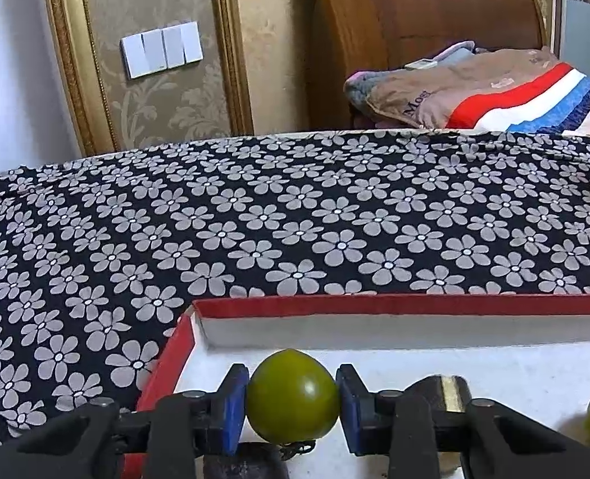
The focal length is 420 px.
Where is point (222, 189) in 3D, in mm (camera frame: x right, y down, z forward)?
(-69, -48, 397)

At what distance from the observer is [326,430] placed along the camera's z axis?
0.428 feet

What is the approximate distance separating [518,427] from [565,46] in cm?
368.4

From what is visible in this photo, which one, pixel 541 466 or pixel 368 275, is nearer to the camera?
pixel 541 466

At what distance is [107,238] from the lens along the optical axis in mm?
346

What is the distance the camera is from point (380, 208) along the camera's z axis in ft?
1.156

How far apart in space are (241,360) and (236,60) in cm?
86.1

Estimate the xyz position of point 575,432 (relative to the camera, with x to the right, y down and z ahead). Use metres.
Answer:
(0.142, 0.093, 0.160)

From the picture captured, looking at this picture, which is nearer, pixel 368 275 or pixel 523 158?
pixel 368 275

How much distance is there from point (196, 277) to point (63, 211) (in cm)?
21.6

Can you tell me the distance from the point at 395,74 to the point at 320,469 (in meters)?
1.048

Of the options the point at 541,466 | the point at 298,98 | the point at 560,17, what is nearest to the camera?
the point at 541,466

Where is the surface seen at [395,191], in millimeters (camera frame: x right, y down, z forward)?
(91, -44, 372)

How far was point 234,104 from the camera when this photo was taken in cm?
96.8

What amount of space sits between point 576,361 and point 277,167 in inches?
13.08

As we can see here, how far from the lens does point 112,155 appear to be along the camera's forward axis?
1.707ft

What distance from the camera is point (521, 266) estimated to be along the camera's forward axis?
0.277 meters

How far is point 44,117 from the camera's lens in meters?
0.756

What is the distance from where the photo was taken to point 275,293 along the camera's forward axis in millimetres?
272

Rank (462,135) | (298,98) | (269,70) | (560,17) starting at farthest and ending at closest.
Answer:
(560,17) → (298,98) → (269,70) → (462,135)

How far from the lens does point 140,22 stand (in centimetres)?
73.9

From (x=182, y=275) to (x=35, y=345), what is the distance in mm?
119
